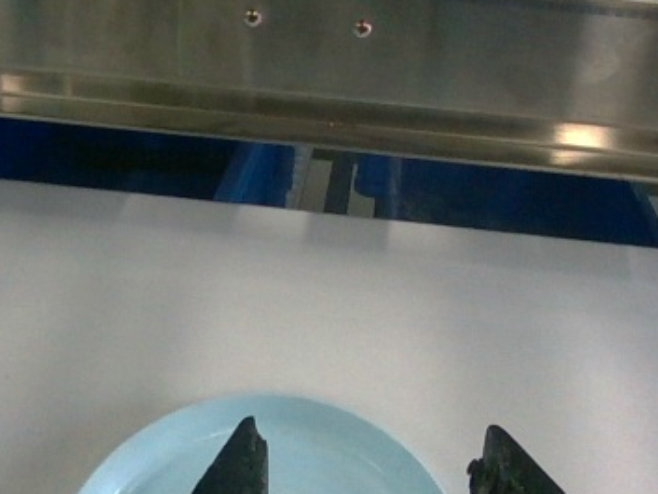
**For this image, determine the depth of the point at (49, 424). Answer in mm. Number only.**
374

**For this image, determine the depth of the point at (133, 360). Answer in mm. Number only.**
409

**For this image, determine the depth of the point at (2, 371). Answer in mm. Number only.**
398

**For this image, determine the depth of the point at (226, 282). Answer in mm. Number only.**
458

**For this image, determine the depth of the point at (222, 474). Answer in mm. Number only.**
83

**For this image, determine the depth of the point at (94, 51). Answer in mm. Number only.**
405

